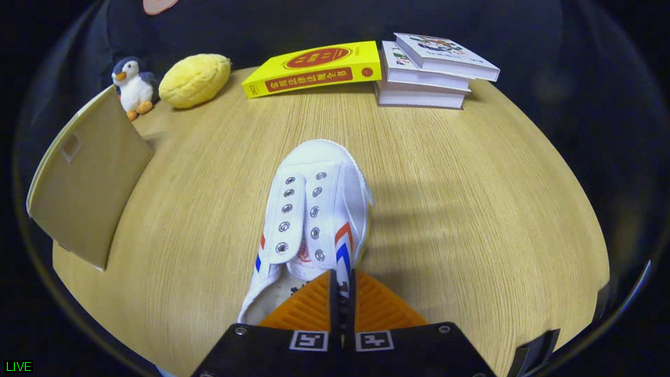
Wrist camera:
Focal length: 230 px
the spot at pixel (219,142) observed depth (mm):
317
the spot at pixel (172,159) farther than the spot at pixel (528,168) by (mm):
62
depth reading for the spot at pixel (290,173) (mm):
184
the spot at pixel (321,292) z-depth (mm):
114
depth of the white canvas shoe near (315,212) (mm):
160
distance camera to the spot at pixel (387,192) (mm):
234
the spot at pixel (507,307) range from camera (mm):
128
